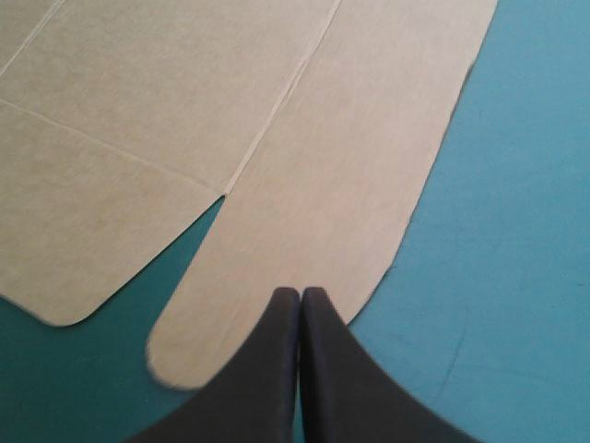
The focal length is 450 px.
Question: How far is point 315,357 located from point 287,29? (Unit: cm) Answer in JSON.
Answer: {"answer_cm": 22.8}

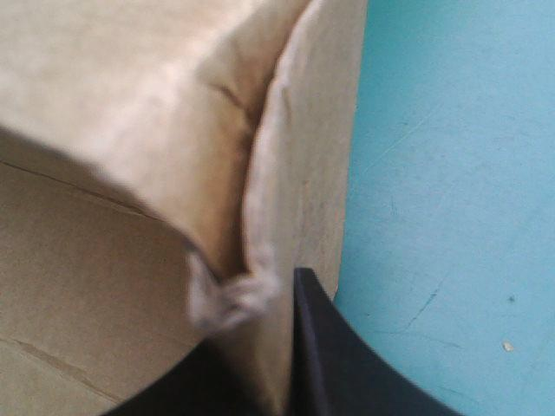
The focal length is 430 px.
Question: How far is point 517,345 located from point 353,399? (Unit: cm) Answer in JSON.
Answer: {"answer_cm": 19.2}

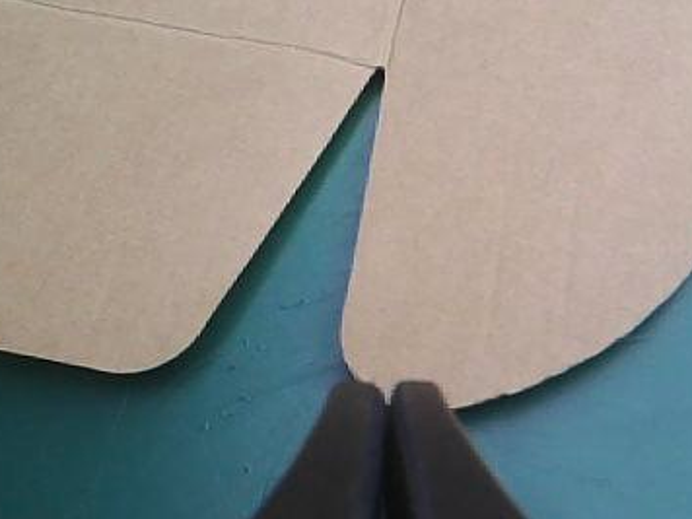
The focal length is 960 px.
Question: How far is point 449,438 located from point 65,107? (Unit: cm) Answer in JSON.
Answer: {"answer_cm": 16.4}

